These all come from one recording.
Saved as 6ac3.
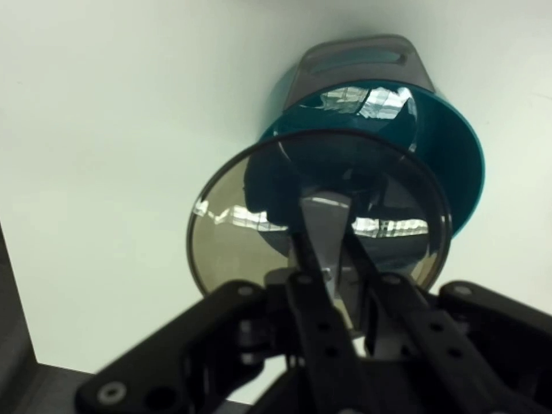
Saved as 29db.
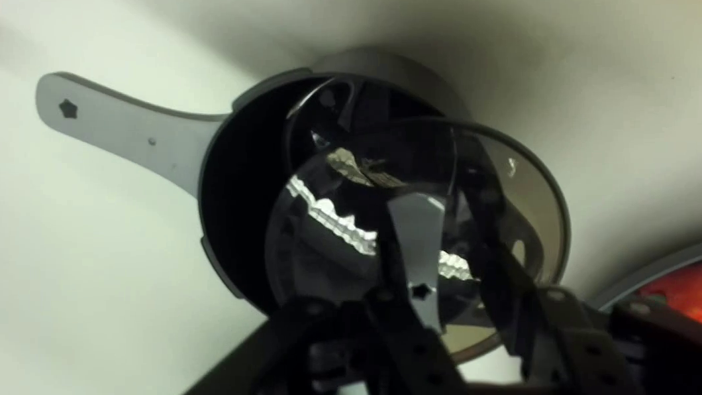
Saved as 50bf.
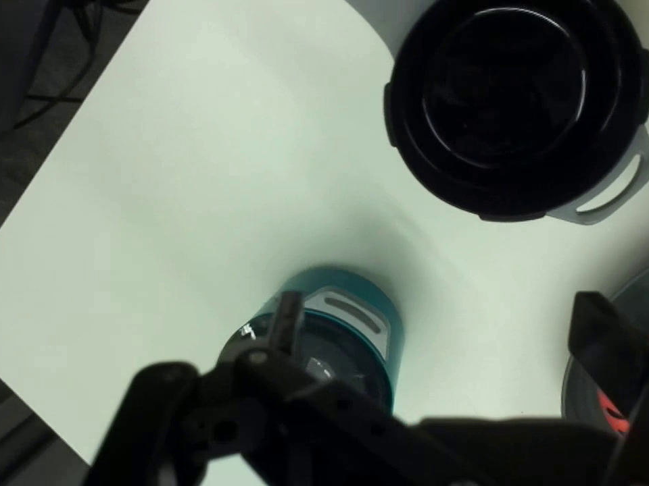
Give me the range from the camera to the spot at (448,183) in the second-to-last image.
15.4 cm

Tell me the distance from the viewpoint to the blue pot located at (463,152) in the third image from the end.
23.1 cm

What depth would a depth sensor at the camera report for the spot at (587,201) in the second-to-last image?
24.3 cm

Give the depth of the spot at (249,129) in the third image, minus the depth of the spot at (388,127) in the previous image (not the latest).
20.4 cm

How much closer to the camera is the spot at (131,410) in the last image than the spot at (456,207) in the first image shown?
14.6 cm

